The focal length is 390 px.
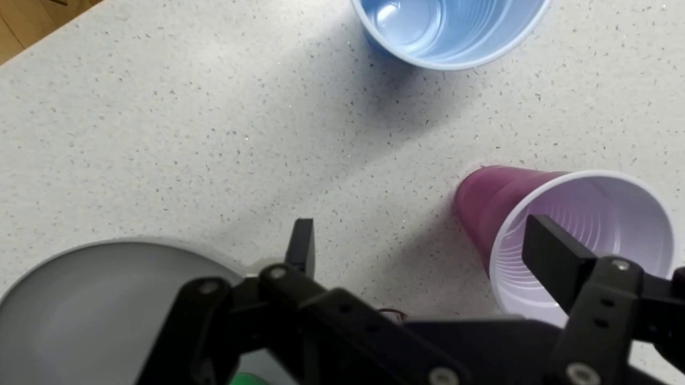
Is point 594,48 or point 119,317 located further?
point 119,317

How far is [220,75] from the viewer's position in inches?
11.05

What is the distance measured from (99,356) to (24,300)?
7.2 cm

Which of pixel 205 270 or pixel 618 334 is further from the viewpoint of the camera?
pixel 205 270

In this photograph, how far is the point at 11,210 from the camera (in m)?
0.300

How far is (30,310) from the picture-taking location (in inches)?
12.18

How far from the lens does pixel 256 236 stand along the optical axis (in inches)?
12.13

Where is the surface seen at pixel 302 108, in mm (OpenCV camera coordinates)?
(-32, -59, 287)

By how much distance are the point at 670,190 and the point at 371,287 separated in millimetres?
246

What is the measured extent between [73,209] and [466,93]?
0.310 meters

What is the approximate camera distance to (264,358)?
327 mm

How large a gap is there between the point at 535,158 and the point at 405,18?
5.62 inches

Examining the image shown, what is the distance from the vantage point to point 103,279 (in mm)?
308

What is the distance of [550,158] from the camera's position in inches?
11.76

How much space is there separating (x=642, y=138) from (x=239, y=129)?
0.304 m

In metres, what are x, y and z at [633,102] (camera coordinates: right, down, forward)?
(0.214, -0.063, 0.290)

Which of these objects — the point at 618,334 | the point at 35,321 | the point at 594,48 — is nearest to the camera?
the point at 618,334

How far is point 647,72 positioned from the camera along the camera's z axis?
0.937 ft

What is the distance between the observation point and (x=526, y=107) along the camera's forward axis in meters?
0.290

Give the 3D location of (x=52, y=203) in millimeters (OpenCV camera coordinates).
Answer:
(-225, 12, 299)

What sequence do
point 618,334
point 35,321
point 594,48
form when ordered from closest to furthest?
point 618,334, point 594,48, point 35,321

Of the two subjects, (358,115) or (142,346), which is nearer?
(358,115)

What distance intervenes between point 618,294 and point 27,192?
36.9 cm
